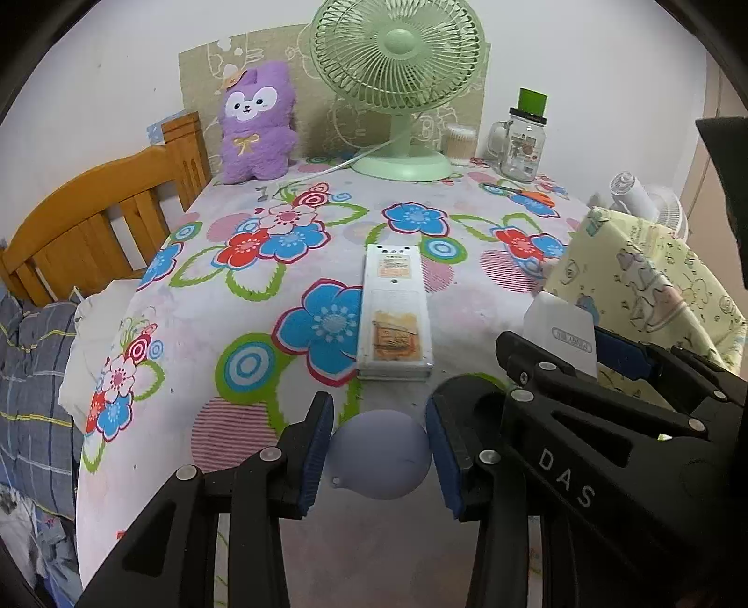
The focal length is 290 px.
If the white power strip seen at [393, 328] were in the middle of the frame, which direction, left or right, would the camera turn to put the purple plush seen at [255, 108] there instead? Left.
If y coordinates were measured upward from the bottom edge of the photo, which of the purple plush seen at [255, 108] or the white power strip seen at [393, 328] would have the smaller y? The white power strip.
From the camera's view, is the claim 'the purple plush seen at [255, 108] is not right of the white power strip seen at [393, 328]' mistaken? No.
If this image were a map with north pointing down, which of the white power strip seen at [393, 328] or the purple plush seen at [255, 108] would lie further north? The white power strip.
